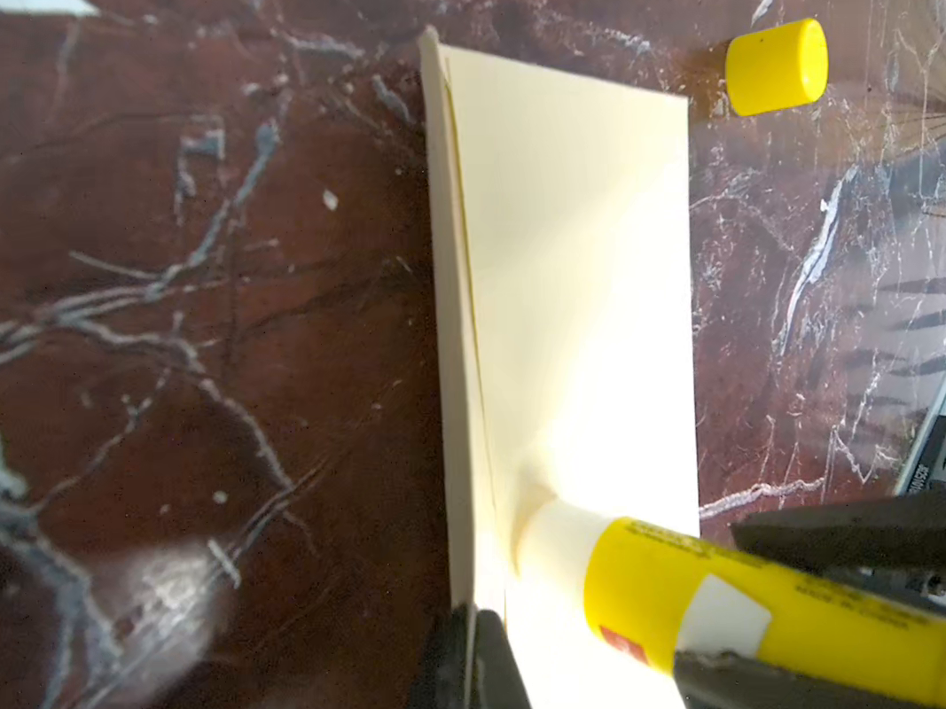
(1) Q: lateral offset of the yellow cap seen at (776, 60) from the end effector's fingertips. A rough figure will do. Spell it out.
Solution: right by four inches
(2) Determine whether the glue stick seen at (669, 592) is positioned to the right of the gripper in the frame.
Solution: yes
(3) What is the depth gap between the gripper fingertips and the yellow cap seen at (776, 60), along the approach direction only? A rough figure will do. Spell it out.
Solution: six inches
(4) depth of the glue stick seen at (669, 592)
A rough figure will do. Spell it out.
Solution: four inches
